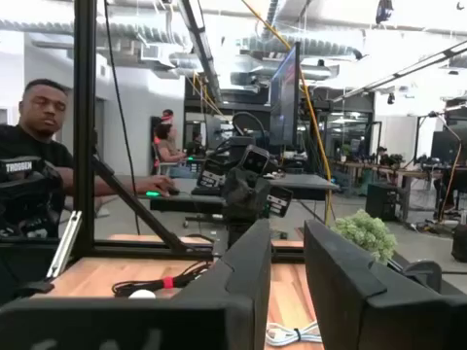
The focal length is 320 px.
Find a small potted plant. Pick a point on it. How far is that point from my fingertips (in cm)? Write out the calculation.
Where the fingertips would meet: at (290, 230), depth ≈ 10.9 cm
Small potted plant: at (363, 228), depth ≈ 66.8 cm
Forward = object depth - fingertip depth = 66.8 - 10.9 = 55.9 cm
Right of the fingertips ≈ 20.8 cm
Down from the fingertips ≈ 9.2 cm
Distance = √(forward² + right² + down²) = √(55.9² + 20.8² + 9.2²) = 60.3 cm
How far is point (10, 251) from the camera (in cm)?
70.8
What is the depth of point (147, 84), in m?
5.214
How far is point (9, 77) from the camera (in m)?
4.632
